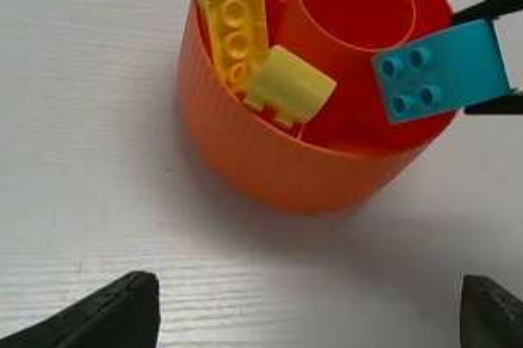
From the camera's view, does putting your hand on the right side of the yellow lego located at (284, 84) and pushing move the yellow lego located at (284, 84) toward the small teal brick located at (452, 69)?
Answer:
No
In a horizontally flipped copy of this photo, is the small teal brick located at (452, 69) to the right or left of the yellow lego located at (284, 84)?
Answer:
Left
